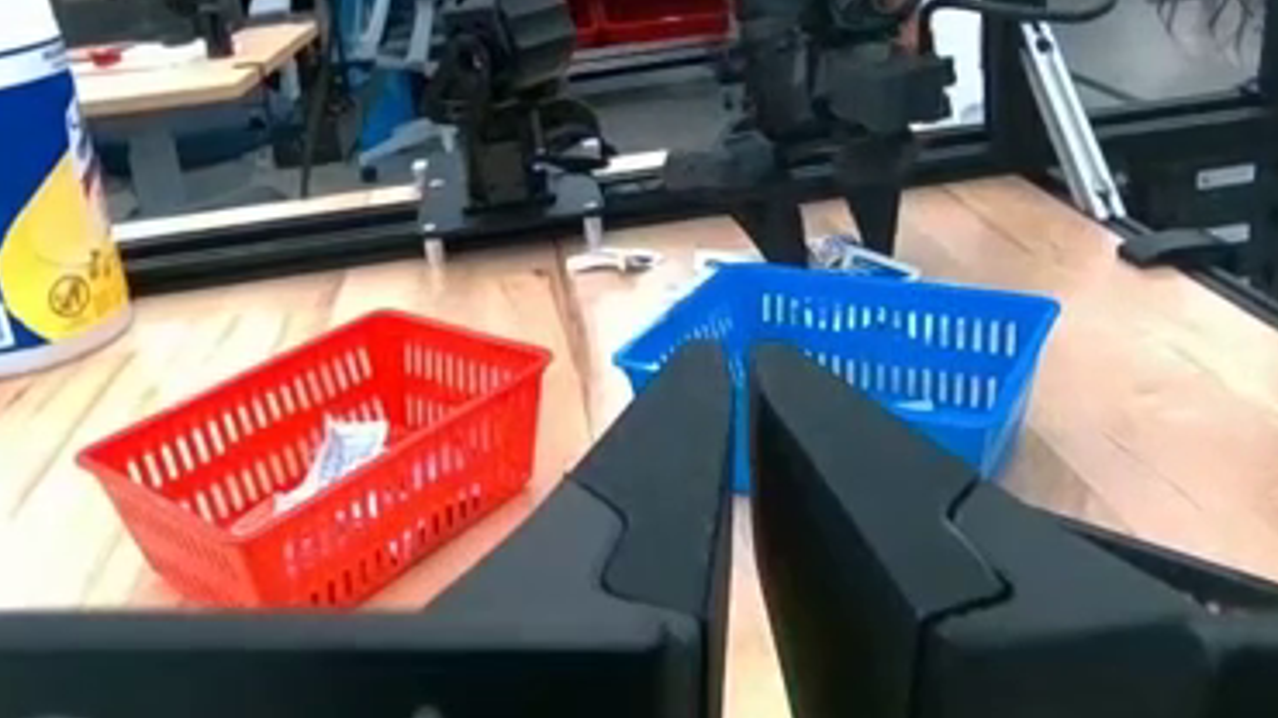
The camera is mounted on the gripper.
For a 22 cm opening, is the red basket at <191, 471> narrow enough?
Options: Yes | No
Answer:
Yes
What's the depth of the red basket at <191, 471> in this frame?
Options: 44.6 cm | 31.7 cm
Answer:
44.6 cm
